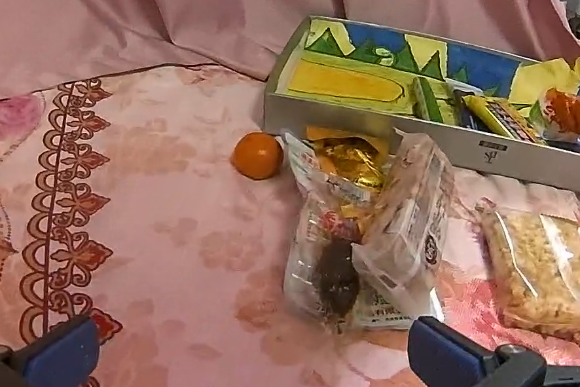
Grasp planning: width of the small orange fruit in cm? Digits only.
3.3
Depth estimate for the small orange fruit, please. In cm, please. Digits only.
32.8
